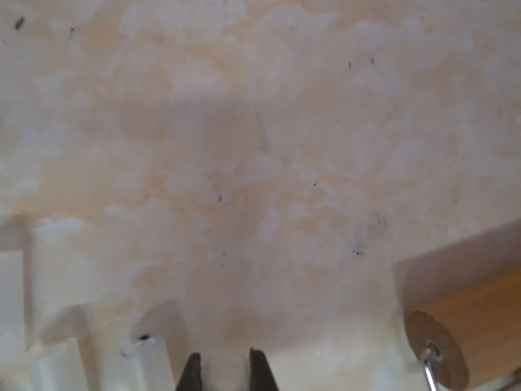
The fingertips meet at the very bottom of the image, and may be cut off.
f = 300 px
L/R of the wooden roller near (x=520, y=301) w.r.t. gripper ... Right.
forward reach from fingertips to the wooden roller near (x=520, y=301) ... 2.4 cm.
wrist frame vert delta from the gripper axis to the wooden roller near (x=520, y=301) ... Up: 0.6 cm.
